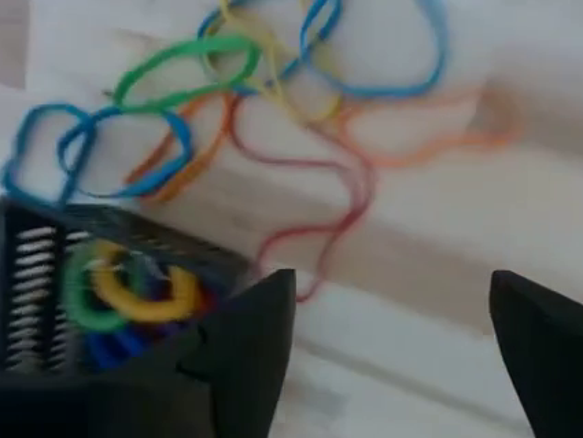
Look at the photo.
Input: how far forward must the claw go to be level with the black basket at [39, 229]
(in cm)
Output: 9
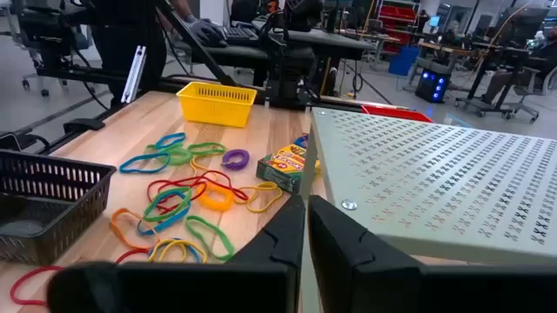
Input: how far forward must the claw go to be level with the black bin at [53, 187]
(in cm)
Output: 20
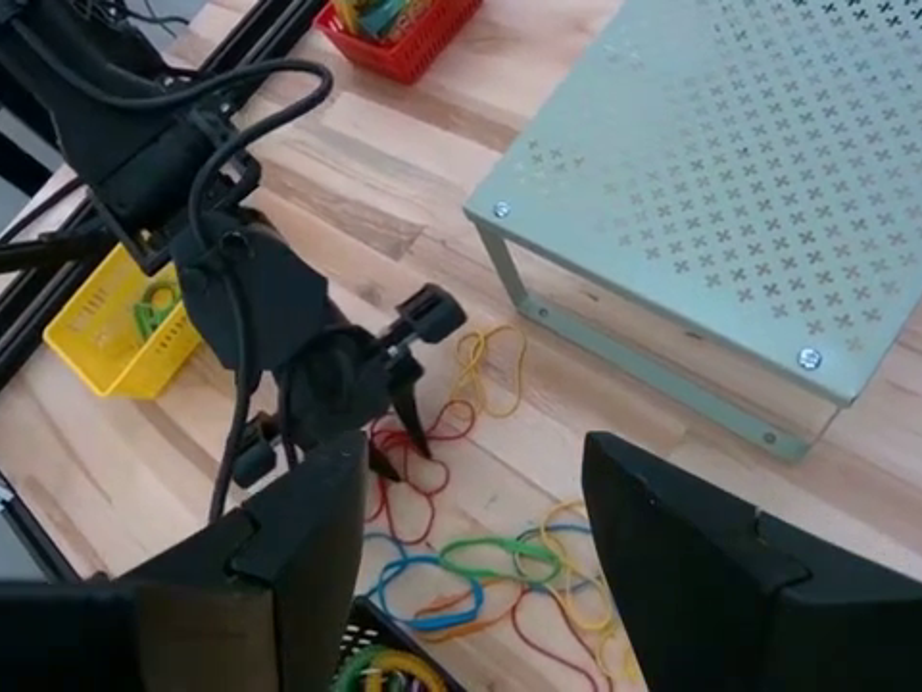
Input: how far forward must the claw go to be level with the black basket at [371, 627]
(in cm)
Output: 20
